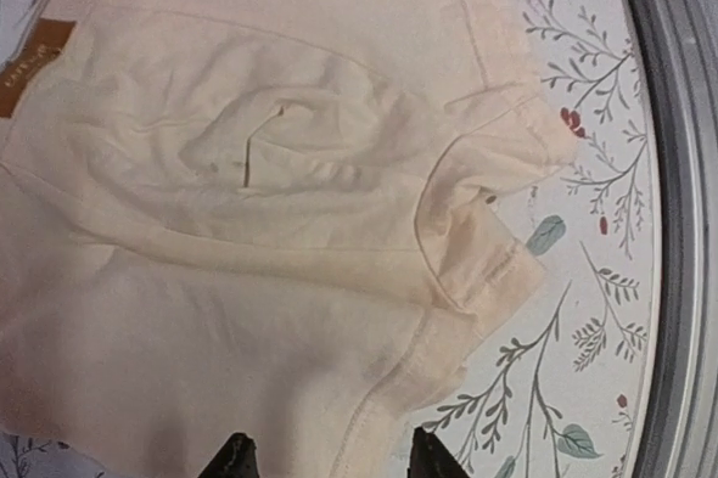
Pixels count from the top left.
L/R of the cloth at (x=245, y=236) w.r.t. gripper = Left
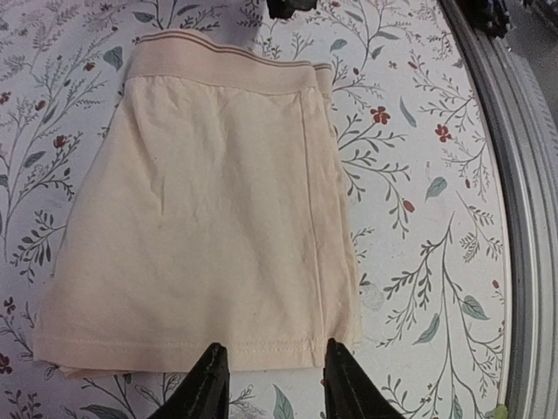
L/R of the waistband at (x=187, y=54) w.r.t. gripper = Left
